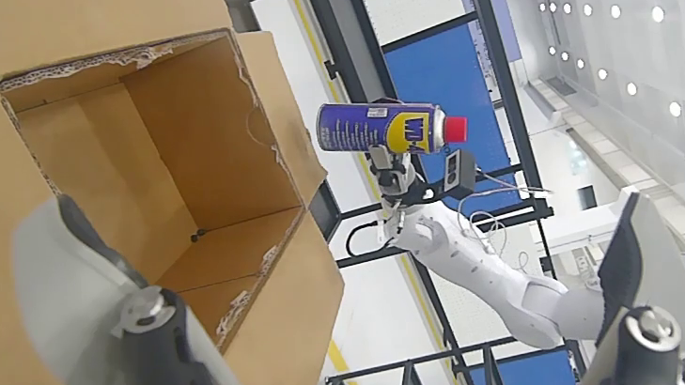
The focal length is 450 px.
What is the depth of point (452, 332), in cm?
354.3
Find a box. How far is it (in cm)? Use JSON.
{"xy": [120, 94], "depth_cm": 51.6}
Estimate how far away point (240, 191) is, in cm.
56.5
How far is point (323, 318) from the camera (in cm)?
51.1
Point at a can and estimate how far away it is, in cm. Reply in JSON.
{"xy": [404, 129], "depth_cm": 58.0}
